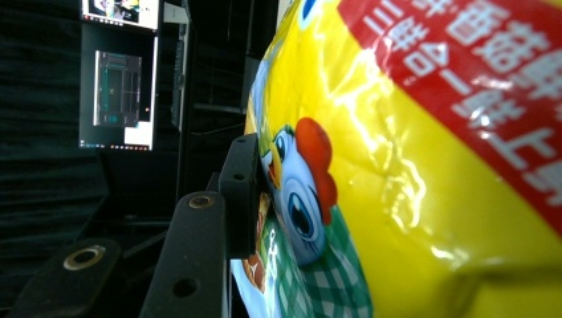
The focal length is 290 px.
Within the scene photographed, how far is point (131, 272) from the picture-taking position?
72 mm

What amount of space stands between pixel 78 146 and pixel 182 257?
1.905 meters

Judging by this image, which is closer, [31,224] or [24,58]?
[24,58]

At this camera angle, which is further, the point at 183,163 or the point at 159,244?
the point at 183,163

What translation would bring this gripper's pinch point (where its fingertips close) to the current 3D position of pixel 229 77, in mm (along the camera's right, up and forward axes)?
(-331, 522, 1712)

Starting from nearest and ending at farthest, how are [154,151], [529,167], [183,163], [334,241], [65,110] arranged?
[529,167]
[334,241]
[183,163]
[154,151]
[65,110]

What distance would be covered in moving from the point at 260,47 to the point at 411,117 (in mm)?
1277

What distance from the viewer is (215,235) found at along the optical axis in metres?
0.069

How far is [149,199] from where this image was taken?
1.907m

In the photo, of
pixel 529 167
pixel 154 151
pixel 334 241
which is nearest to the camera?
pixel 529 167

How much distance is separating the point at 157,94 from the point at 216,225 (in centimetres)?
182.4

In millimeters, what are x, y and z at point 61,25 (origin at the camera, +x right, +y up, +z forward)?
(-1435, 876, 1869)

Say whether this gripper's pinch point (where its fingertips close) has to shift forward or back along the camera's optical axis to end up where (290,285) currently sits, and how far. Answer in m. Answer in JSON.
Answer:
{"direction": "back", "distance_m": 0.030}

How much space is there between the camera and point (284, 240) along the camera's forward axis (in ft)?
0.281

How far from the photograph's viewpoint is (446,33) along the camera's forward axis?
0.046 meters

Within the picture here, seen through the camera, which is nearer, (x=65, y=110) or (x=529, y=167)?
(x=529, y=167)

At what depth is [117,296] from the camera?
0.206 ft

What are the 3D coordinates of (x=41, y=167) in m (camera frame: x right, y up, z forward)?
(-1.634, -0.056, 1.950)

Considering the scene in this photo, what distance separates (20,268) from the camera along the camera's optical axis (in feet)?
6.545

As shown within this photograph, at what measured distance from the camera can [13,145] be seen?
1.887m

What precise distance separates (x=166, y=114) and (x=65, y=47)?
88.3 centimetres

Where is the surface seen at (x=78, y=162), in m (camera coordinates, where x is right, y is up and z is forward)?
(-1.421, -0.020, 2.010)

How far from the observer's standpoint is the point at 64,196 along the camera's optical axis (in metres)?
2.016

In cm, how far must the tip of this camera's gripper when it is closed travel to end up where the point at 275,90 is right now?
3.8

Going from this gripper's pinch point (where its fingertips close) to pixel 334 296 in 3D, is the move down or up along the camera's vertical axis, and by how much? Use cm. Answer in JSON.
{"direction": "down", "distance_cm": 2.9}

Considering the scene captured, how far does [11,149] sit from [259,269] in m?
2.514

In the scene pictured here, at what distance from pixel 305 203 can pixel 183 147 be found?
4.147 feet
